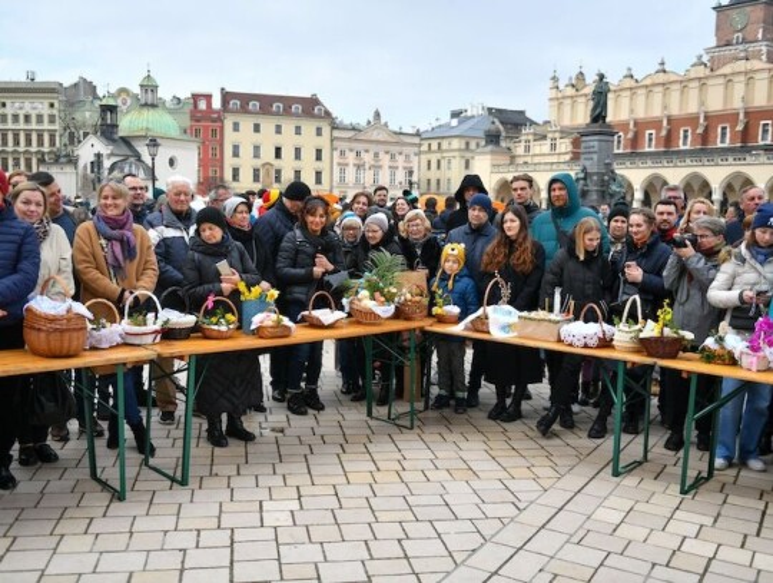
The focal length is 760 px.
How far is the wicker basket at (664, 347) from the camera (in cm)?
532.4
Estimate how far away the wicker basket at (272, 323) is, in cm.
560.2
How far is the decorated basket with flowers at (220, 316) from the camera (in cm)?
547.7
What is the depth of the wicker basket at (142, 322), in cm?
504.7
